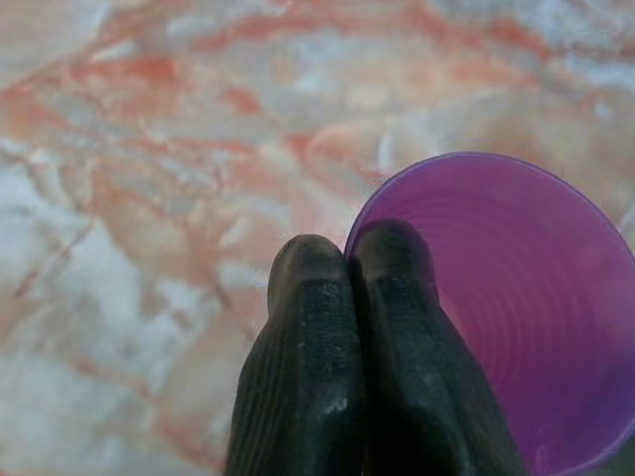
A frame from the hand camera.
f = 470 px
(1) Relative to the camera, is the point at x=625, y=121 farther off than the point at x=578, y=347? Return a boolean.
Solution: True
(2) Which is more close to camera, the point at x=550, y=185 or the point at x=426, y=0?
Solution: The point at x=550, y=185
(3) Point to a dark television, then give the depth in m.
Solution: I don't see a dark television.
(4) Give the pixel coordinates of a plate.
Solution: I don't see a plate.
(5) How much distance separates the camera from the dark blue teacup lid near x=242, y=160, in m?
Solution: This photo doesn't show any dark blue teacup lid.
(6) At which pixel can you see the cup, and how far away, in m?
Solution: x=537, y=313, 0.136 m
